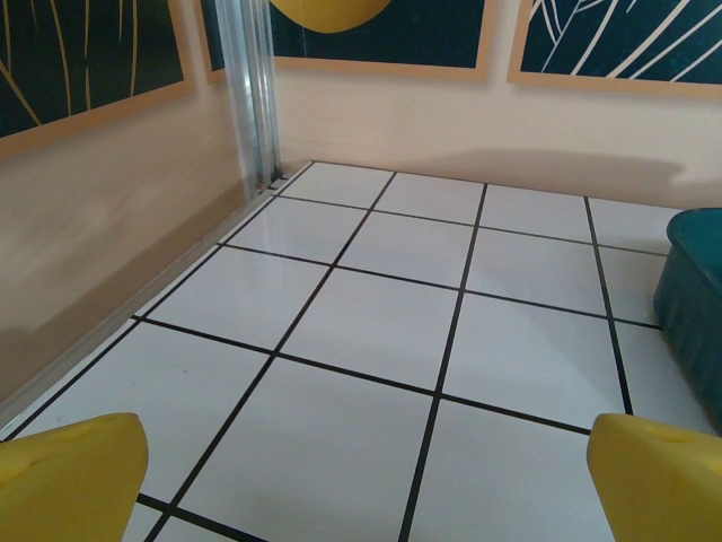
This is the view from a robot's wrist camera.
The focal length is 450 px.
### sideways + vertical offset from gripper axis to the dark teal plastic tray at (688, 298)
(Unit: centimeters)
Go 18.4 cm right and 5.1 cm down.

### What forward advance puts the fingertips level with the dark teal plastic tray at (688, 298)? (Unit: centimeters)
15.0 cm forward.

